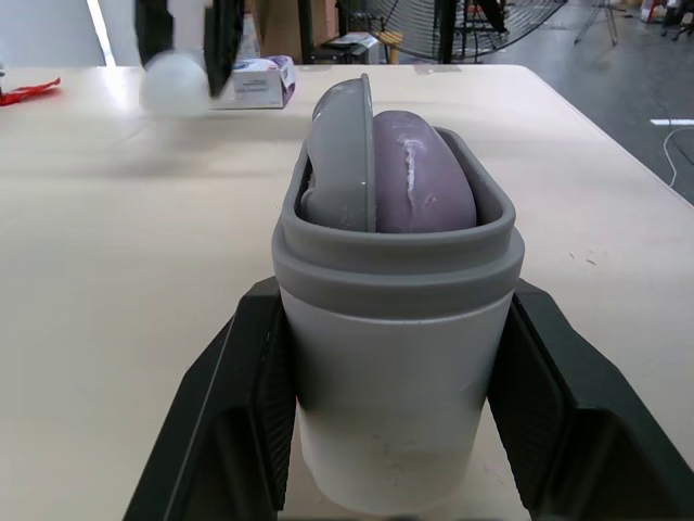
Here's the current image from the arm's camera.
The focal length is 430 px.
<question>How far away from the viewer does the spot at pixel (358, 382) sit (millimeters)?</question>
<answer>70mm</answer>
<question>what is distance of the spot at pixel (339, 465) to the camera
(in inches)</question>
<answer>3in</answer>
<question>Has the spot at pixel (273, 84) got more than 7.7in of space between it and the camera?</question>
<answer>yes</answer>
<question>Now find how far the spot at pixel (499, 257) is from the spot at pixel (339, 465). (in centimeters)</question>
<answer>5cm</answer>
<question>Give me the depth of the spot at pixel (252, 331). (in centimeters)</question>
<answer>7cm</answer>
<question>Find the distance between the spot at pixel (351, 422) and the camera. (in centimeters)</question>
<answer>8cm</answer>
